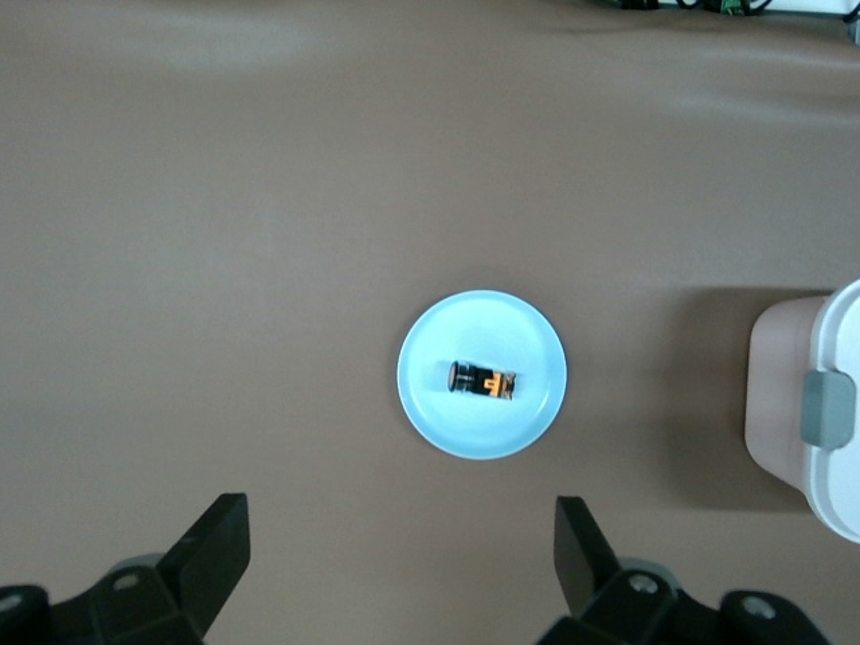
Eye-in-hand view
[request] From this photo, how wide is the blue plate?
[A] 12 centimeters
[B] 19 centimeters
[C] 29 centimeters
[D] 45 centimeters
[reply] B
